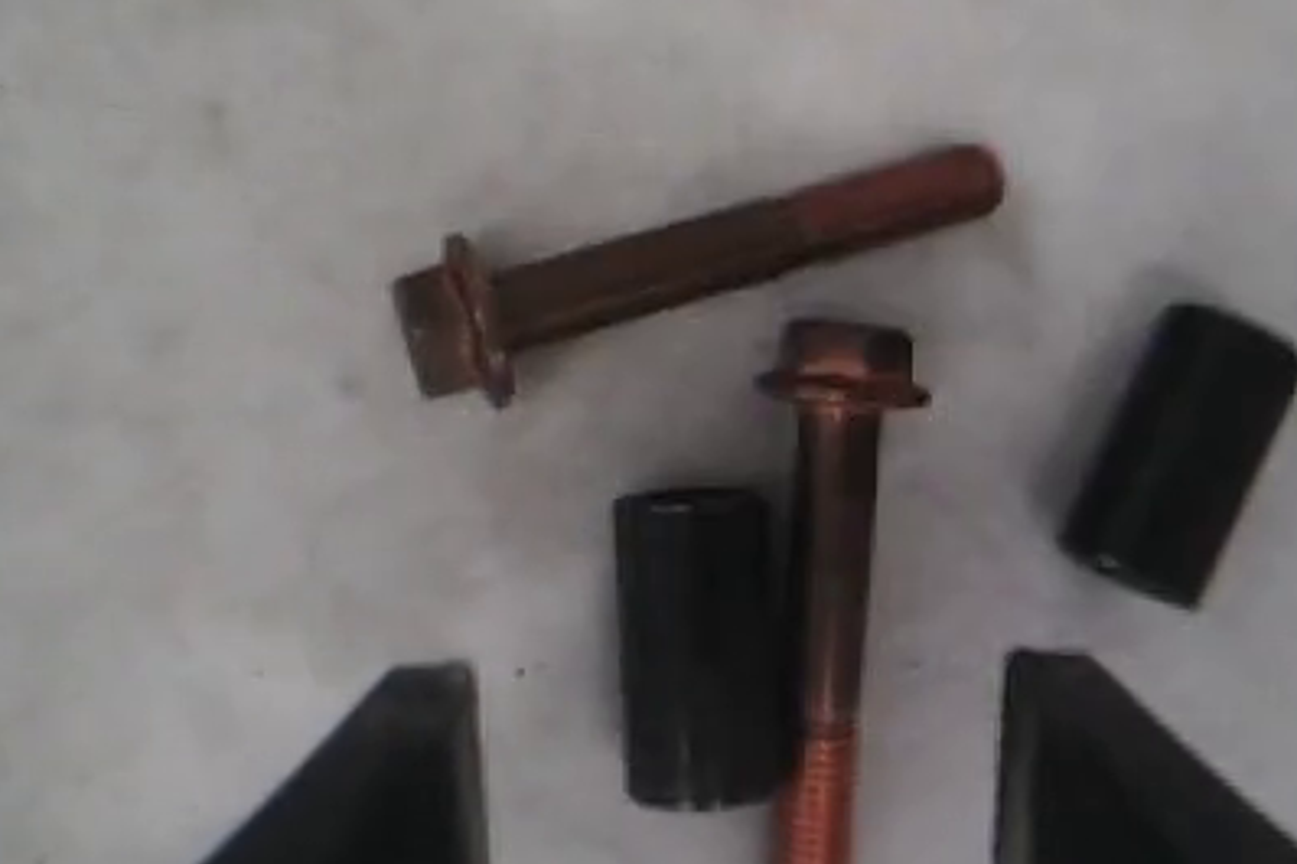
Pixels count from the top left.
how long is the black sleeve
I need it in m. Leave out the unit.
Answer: 0.037
